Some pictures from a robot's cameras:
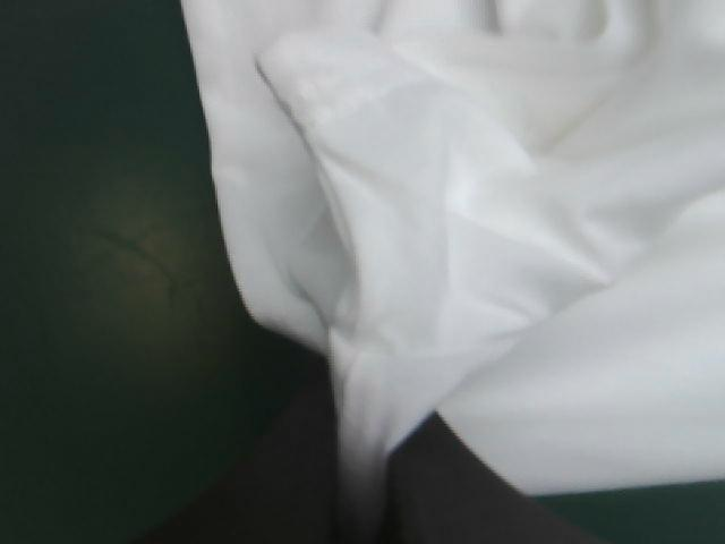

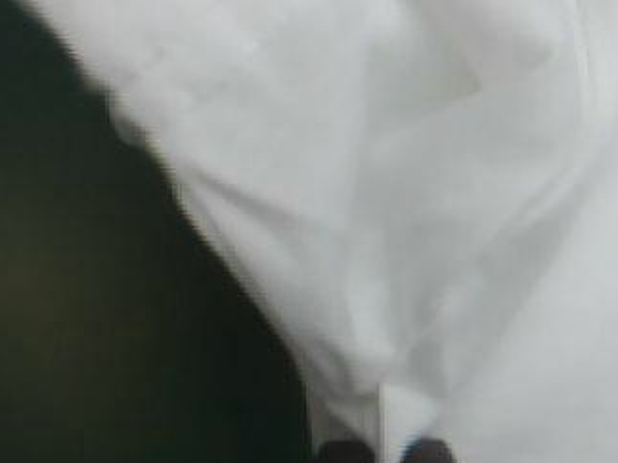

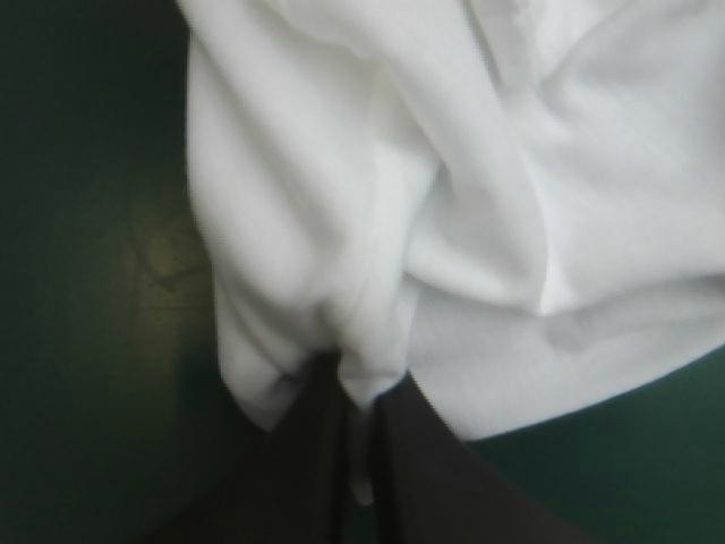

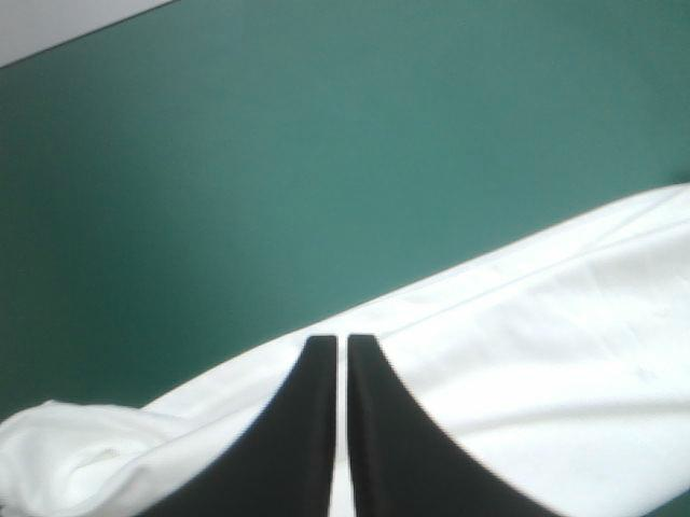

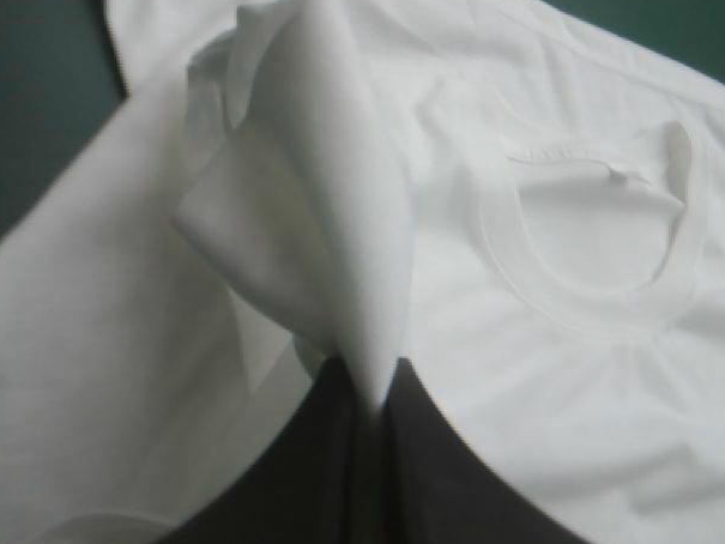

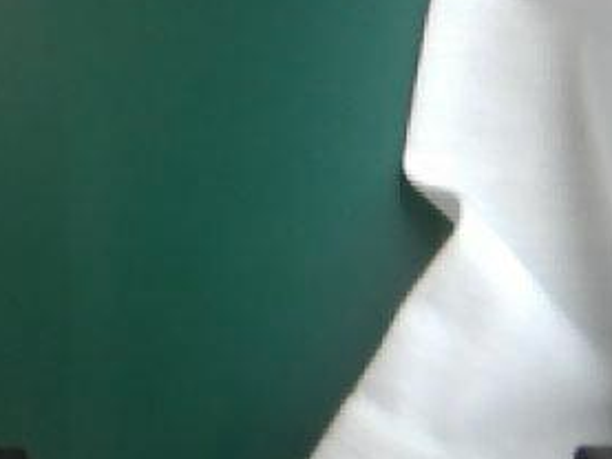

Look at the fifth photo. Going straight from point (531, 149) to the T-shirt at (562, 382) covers 10.6 centimetres.
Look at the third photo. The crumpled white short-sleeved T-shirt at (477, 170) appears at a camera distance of 9.3 centimetres.
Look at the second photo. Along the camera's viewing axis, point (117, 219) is 19.3 centimetres out.
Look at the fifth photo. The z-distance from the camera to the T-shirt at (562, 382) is 25.4 centimetres.
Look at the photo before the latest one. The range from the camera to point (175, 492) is 16.1 centimetres.
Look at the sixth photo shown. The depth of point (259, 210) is 18.6 centimetres.
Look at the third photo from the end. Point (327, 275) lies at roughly 32.8 centimetres from the camera.
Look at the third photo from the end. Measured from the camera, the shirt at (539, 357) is 31.4 centimetres away.
